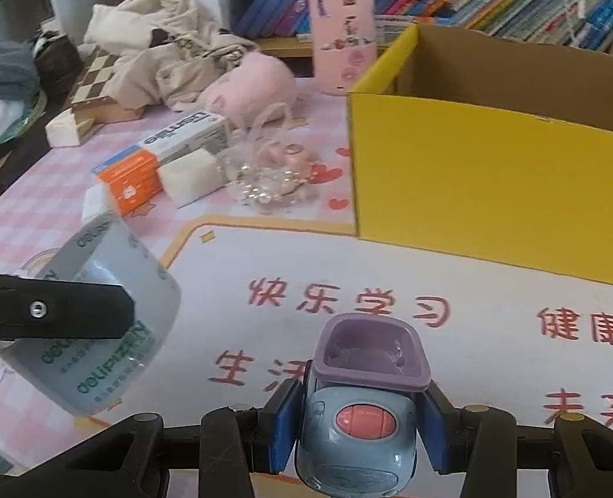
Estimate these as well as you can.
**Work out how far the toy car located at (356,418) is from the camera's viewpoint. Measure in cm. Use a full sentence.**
The distance between the lens and the toy car located at (356,418) is 11.0 cm.

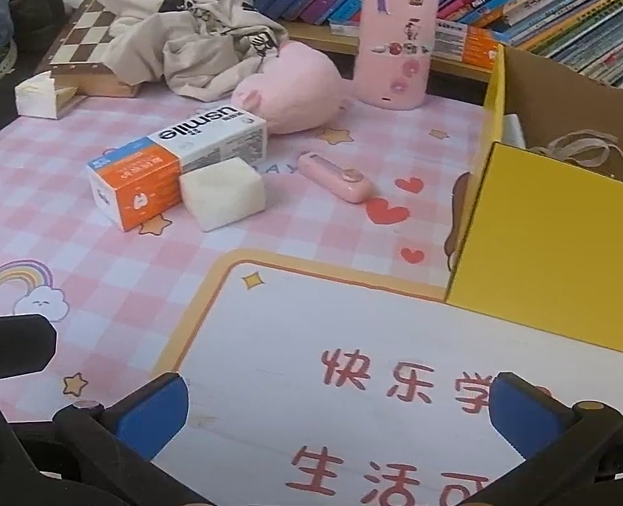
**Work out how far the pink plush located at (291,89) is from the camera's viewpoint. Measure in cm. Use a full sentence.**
The distance between the lens and the pink plush located at (291,89) is 40.7 cm.

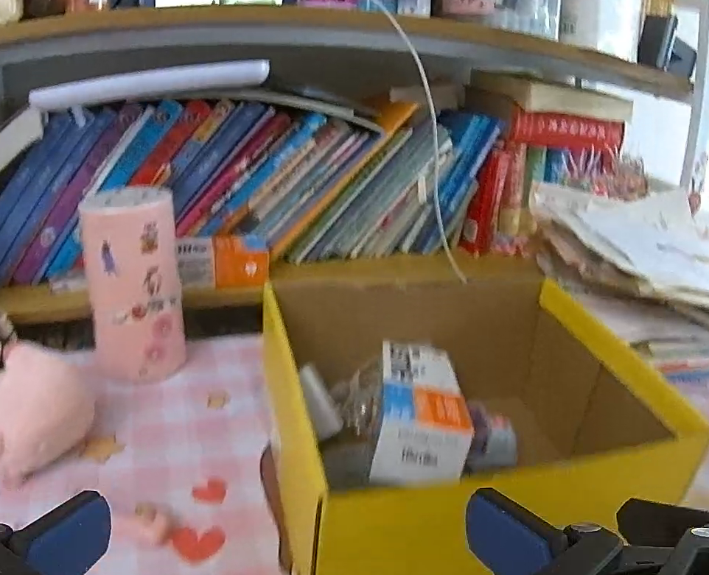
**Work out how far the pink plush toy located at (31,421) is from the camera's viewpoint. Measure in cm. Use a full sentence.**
The distance between the lens and the pink plush toy located at (31,421) is 32.2 cm.

